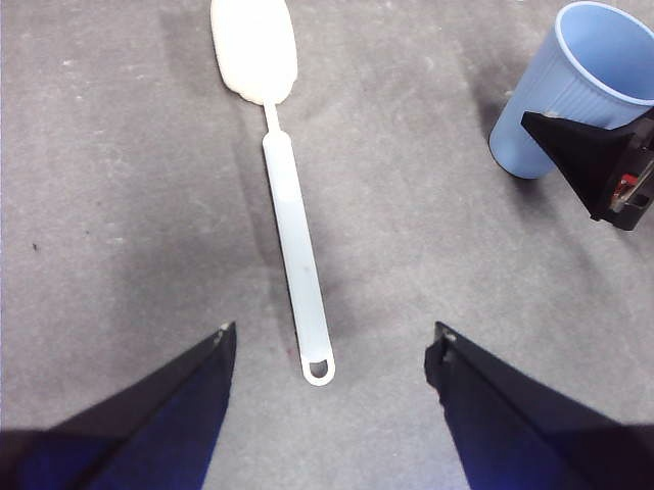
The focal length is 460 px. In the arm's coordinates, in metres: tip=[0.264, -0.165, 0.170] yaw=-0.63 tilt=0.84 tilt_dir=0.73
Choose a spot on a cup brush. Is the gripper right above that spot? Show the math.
Cup brush: at (291, 214)
Going straight down, the gripper lands at: (273, 419)
Error right in the picture ≈ 0.002 m
Error up in the picture ≈ 0.119 m
Picture right, in the arm's axes = (cos(yaw), sin(yaw)) = (cos(-0.63), sin(-0.63)) = (0.808, -0.589)
Picture up, in the arm's axes = (-sin(yaw), cos(yaw)) = (0.589, 0.808)
Move = error right × picture right + error up × picture up = 0.002 × (0.808, -0.589) + 0.119 × (0.589, 0.808) = (0.072, 0.095) m
Goal = tip + move = (0.264, -0.165) + (0.072, 0.095) = (0.336, -0.070) m
Length of the move = √(0.072² + 0.095²) = 0.119 m
Lined up (within 0.02 m)? 0.119 ≥ 0.02, so no
